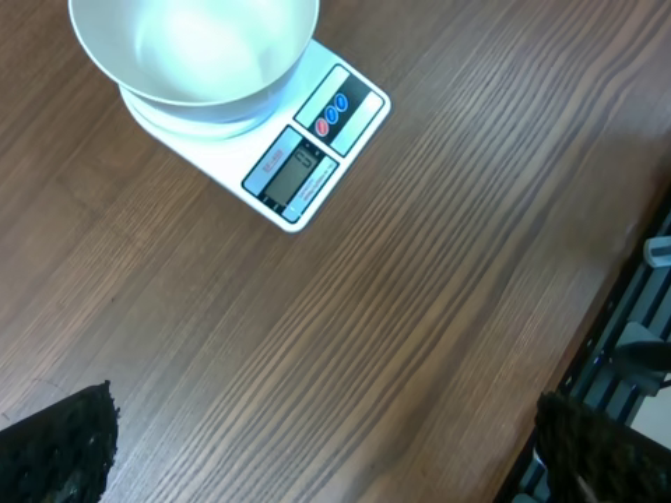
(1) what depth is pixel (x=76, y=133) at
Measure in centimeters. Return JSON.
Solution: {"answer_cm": 38.5}
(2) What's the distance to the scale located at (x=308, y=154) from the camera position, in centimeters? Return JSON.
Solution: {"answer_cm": 38.2}
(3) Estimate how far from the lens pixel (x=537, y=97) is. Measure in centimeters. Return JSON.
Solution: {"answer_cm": 43.5}
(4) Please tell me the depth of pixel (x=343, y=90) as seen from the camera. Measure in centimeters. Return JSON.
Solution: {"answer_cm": 39.3}
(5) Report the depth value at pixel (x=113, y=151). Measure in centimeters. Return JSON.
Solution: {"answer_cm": 38.5}
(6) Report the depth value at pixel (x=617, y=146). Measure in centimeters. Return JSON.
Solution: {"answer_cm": 43.6}
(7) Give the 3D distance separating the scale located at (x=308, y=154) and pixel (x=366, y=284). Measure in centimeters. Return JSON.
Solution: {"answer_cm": 12.1}
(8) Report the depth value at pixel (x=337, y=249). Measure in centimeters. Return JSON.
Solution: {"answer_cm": 39.1}
